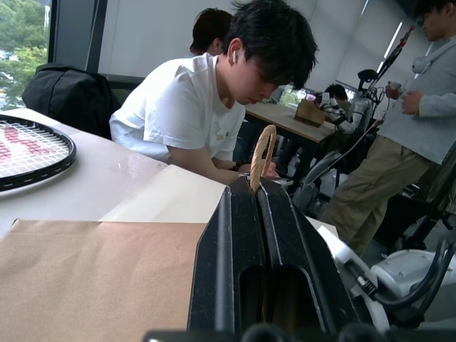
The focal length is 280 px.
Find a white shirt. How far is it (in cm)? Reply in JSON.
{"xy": [174, 110], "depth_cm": 72.8}
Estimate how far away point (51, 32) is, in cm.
117.8
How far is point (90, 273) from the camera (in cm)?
29.8
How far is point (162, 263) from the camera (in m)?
0.339
